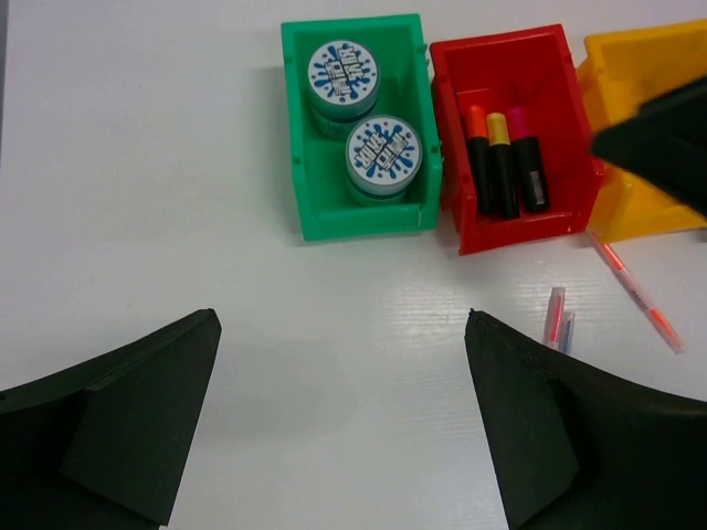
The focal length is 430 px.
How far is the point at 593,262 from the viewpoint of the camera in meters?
0.43

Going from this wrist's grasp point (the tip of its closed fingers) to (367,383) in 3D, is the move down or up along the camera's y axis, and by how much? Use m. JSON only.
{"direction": "down", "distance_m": 0.091}

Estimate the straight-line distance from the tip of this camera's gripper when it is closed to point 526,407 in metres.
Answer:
0.07

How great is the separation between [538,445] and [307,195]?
29.4 centimetres

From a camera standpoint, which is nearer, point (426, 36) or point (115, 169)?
point (115, 169)

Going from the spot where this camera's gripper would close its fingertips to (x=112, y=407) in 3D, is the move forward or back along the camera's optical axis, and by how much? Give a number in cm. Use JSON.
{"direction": "back", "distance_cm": 6.3}

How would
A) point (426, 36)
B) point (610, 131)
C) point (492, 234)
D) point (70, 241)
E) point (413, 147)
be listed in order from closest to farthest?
point (610, 131) < point (413, 147) < point (492, 234) < point (70, 241) < point (426, 36)

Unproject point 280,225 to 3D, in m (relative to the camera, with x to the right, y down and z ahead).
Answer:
(-0.075, -0.038, 0.418)

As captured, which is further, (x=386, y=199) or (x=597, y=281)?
(x=597, y=281)

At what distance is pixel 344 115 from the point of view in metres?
0.38

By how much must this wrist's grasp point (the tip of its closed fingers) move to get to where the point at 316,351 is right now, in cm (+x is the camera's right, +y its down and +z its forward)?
(-3.1, 6.2, 25.3)

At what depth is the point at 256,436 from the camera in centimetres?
39.0

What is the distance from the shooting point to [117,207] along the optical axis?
0.42 metres

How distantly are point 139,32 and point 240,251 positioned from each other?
256 millimetres

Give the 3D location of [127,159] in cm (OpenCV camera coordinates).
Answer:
(-22.7, -10.4, 42.3)

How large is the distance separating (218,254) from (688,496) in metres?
0.40

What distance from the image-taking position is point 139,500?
3.84 inches

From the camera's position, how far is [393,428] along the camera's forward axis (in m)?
0.40

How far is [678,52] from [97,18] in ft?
1.90

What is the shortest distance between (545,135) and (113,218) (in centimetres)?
42.2

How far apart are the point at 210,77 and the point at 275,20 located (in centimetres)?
9.3

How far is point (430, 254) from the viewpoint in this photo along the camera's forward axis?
16.53 inches

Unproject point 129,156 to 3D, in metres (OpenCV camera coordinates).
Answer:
(-0.225, -0.108, 0.424)

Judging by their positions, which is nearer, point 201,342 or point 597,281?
point 201,342

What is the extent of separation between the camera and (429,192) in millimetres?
367

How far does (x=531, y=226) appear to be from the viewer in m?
0.39

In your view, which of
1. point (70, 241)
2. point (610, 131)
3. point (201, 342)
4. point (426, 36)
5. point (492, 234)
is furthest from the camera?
point (426, 36)
